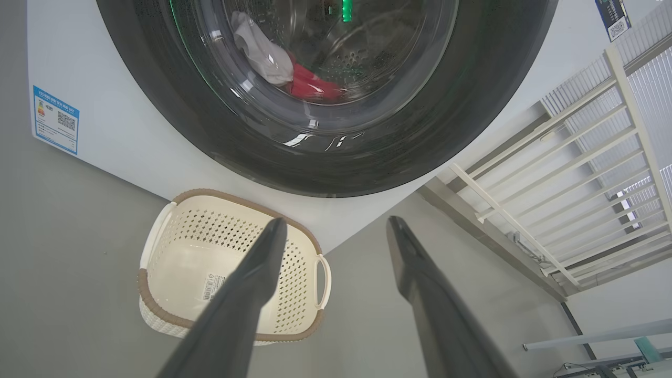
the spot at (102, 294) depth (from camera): 16 inches
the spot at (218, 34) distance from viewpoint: 14 inches
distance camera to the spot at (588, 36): 12 inches
